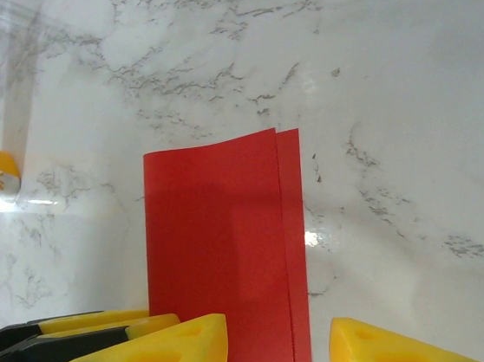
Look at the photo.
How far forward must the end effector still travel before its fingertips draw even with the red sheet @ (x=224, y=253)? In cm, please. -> The approach depth from the fingertips to the red sheet @ (x=224, y=253) is about 7.9 cm.
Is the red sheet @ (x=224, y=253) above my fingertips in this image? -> Yes.
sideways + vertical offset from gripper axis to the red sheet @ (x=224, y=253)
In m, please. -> To line the gripper up with the red sheet @ (x=224, y=253) in its own frame, it should move 0.029 m left and 0.026 m down.
